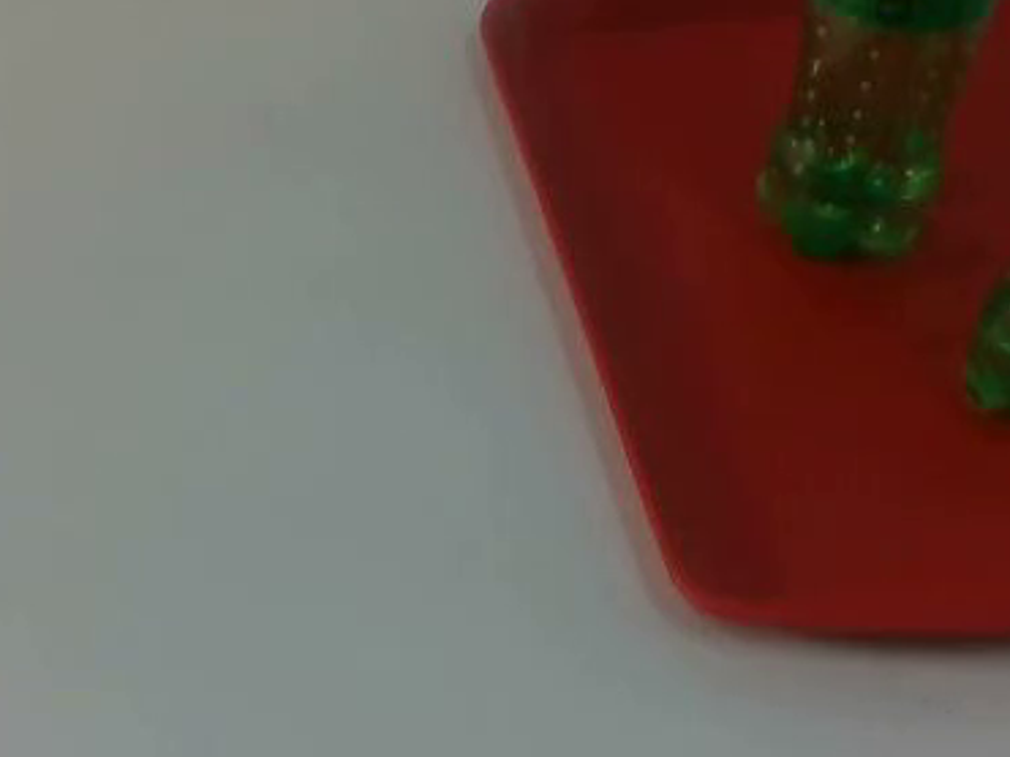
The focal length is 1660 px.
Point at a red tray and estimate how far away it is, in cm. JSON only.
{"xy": [826, 486], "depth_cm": 53.9}
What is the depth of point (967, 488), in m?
0.54
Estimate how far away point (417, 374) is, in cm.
57.3
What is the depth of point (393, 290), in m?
0.60
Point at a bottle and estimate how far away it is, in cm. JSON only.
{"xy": [897, 9], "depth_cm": 52.2}
